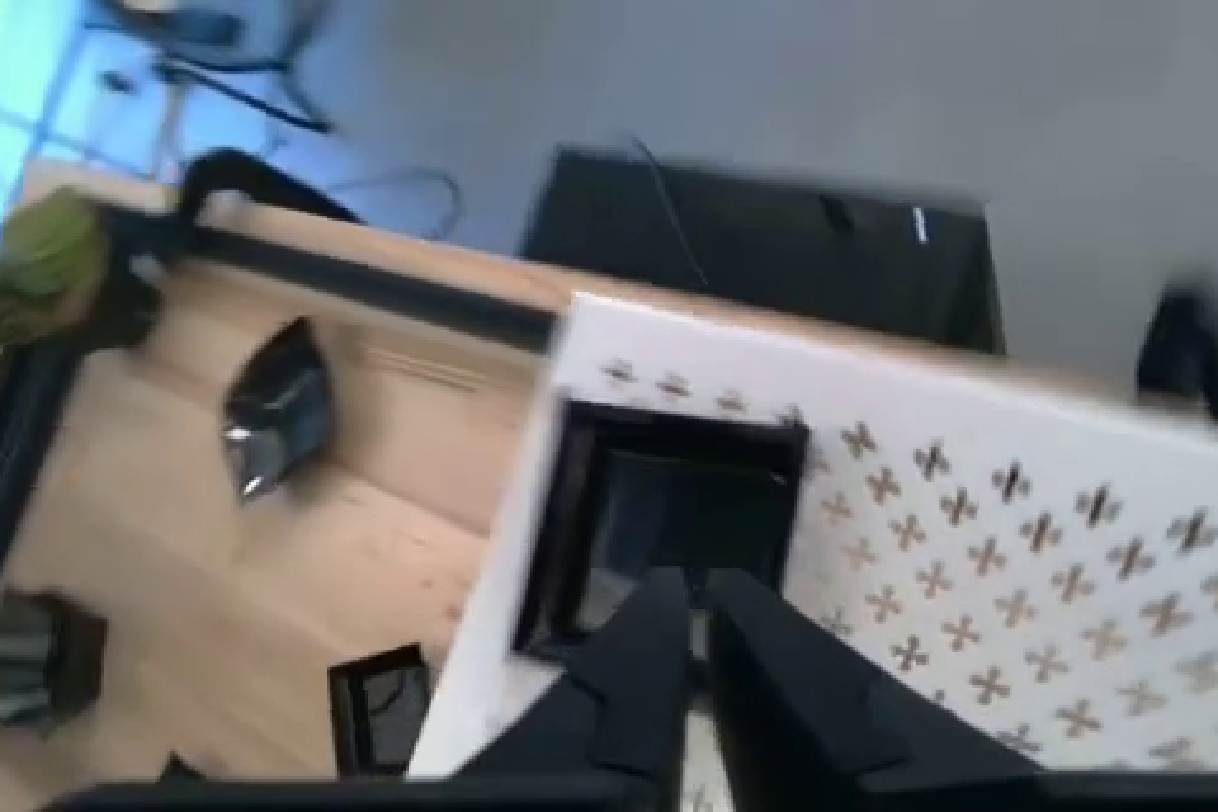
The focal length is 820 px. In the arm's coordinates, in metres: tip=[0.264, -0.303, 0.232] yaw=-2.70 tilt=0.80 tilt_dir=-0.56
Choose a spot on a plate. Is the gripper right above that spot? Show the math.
Plate: pixel (663, 518)
Spot straight below the gripper: (962, 666)
Offset right in the picture: about -0.041 m
Offset up in the picture: about 0.028 m
Picture right, in the arm's axes = (cos(yaw), sin(yaw)) = (cos(-2.70), sin(-2.70)) = (-0.904, -0.427)
Picture up, in the arm's axes = (-sin(yaw), cos(yaw)) = (0.427, -0.904)
Move = offset right * picture right + offset up * picture up = -0.041 * (-0.904, -0.427) + 0.028 * (0.427, -0.904) = (0.049, -0.008) m
Goal = tip + move = (0.264, -0.303) + (0.049, -0.008) = (0.313, -0.311) m
Length of the move = sqrt(0.049^2 + (-0.008)^2) = 0.050 m
Lined up (within 0.02 m)? 0.050 >= 0.02, so no
